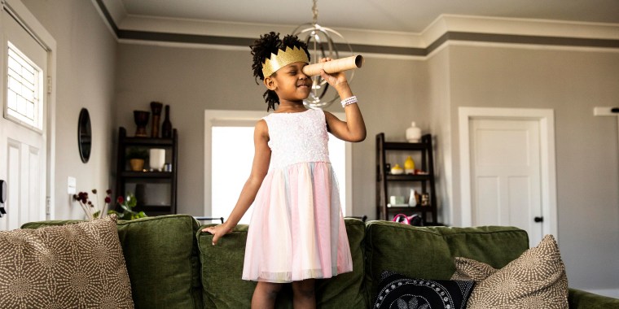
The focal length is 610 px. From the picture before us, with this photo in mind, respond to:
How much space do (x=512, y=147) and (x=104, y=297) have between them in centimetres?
484

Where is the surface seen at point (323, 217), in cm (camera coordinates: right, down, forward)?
(4, 20, 190)

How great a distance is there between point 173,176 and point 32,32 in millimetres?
2338

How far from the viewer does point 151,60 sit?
5676 mm

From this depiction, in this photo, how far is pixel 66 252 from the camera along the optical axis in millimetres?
1740

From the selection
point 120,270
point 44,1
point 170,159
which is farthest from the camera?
point 170,159

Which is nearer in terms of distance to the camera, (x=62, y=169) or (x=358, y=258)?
(x=358, y=258)

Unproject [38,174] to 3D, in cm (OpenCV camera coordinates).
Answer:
(-156, 11, 348)

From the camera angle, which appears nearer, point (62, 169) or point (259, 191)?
point (259, 191)

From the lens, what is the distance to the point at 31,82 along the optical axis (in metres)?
3.35

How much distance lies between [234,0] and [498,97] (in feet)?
8.52

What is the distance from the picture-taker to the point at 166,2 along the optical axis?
5191 millimetres

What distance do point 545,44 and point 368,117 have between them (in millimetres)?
1828

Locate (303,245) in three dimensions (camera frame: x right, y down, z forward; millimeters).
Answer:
(-19, 278, 1835)

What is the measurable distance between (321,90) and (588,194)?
9.13ft

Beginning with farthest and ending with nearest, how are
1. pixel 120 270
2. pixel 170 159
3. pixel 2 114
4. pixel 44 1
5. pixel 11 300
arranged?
pixel 170 159 → pixel 44 1 → pixel 2 114 → pixel 120 270 → pixel 11 300

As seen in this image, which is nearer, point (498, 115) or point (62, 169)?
point (62, 169)

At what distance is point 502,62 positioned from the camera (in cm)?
573

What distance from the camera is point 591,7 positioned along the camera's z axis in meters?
5.36

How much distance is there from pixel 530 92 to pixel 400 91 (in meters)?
1.24

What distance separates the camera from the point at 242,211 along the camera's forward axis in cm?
201

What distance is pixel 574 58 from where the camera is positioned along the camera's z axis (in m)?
5.89

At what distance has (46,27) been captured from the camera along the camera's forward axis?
3.51m
